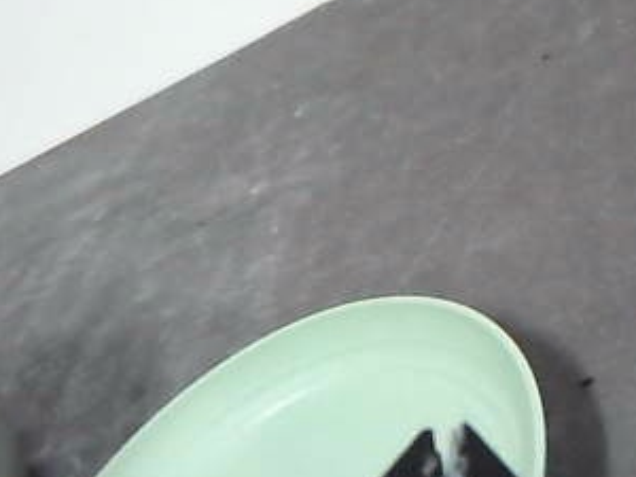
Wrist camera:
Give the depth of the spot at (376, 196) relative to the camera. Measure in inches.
19.1 in

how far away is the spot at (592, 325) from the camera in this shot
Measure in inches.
12.6 in

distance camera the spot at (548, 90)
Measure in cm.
46.6 cm

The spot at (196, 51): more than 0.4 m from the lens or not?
yep

